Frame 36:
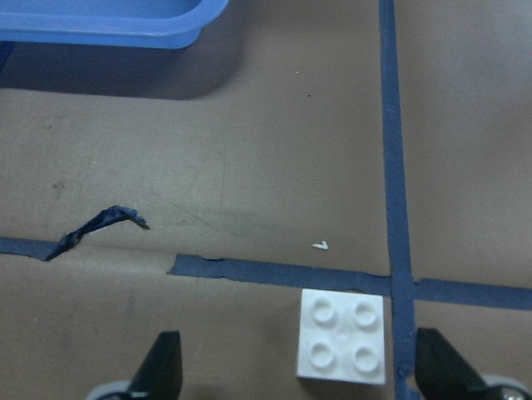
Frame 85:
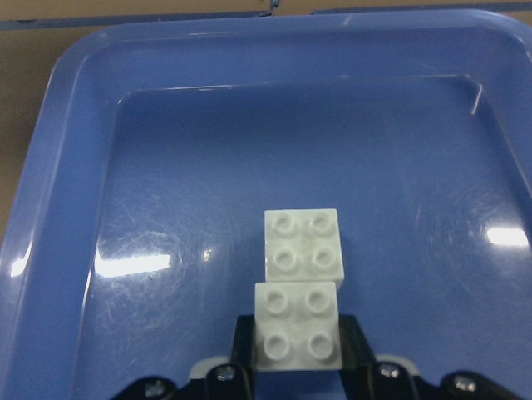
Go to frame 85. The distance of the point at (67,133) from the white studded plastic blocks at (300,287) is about 133 millimeters.
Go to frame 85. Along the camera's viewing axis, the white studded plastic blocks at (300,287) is 152 millimeters out.
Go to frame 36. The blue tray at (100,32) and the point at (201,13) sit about 54 millimeters from each other.
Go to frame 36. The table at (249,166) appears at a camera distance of 204 millimeters.
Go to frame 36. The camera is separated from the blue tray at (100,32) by 203 millimeters.
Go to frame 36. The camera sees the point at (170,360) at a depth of 131 millimeters.
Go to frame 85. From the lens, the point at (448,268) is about 178 millimeters away.
